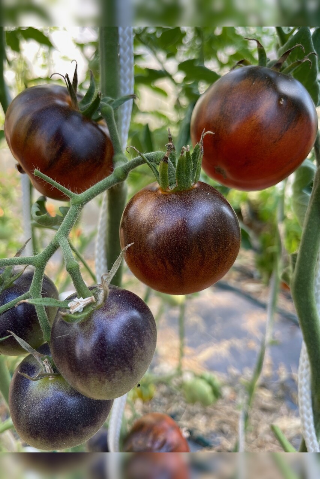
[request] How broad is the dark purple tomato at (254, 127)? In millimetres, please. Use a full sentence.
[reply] From the image, the width of the dark purple tomato at (254, 127) is estimated at 53 millimetres.
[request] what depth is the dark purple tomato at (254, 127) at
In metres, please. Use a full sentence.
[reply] The dark purple tomato at (254, 127) appears at a camera distance of 0.216 metres.
